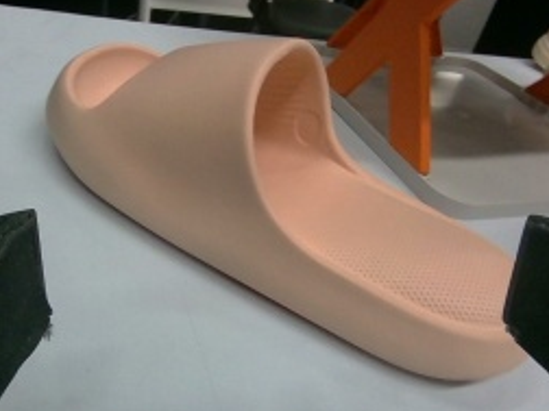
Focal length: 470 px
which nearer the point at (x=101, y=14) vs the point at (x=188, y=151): The point at (x=188, y=151).
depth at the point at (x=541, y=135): 42 cm.
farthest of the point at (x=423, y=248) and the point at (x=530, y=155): The point at (x=530, y=155).
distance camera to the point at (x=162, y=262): 20 cm.
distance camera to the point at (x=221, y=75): 19 cm.
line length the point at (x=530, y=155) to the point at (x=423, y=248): 21 cm.
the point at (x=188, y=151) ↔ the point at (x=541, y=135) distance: 35 cm.
